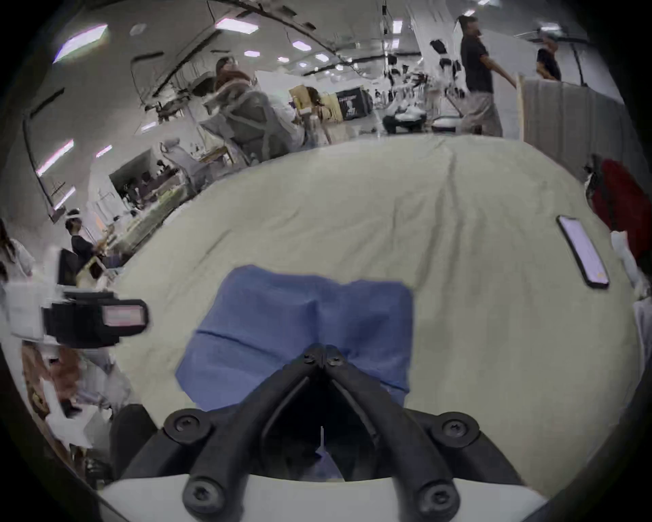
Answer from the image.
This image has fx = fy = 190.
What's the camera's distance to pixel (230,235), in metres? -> 0.414 m.
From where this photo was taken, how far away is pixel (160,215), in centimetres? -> 148.4 cm.
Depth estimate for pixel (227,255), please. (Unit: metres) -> 0.353 m.
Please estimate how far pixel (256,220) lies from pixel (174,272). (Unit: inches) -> 9.7 in.
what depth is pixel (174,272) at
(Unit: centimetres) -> 38.1 cm.
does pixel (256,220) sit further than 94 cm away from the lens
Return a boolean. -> False
